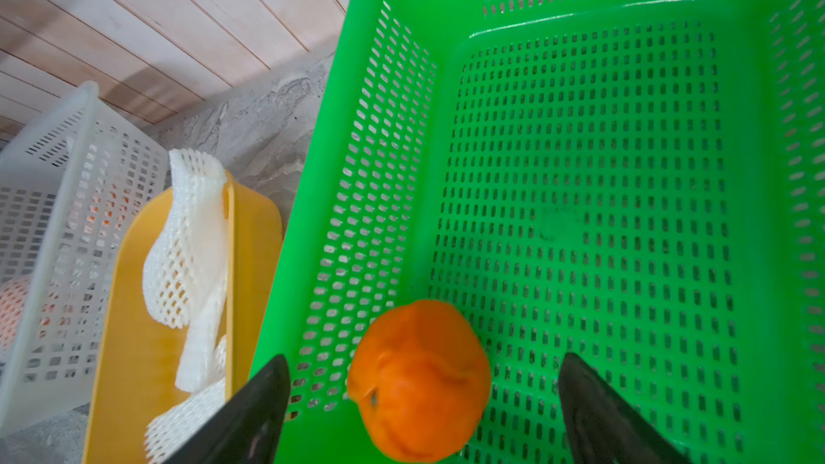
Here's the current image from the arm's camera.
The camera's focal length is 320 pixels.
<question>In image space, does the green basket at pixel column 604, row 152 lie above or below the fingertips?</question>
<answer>above</answer>
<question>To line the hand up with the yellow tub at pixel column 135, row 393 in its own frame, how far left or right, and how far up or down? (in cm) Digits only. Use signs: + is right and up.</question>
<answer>[-25.8, -18.4]</answer>
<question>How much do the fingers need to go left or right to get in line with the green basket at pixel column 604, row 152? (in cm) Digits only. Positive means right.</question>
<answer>11.2</answer>
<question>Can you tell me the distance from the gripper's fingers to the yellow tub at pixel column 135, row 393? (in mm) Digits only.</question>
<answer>335</answer>
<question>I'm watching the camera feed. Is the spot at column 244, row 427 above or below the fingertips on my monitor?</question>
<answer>below</answer>
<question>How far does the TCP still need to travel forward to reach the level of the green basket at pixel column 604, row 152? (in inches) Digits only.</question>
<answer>5.1</answer>
